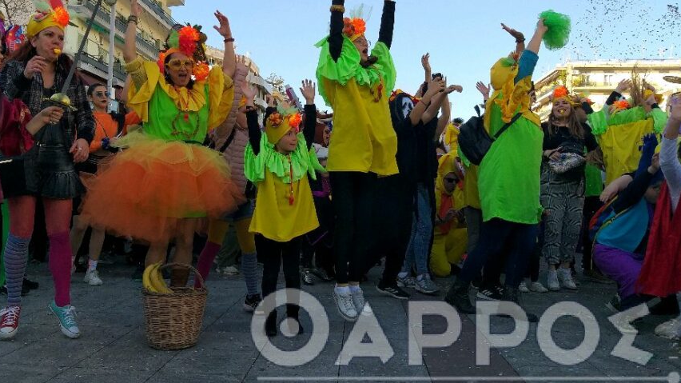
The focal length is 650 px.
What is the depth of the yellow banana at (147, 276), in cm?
423.4
